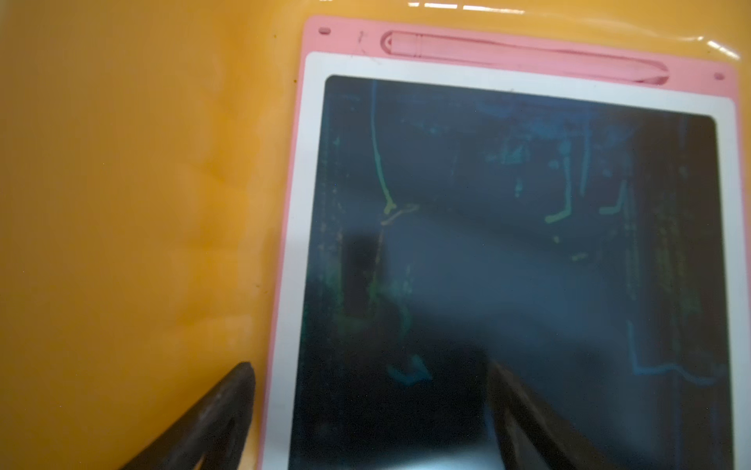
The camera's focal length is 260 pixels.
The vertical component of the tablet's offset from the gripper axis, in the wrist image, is 1.9 in up.
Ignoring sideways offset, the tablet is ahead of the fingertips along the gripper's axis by 1.2 in.
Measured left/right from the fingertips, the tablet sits 2.2 in to the right.
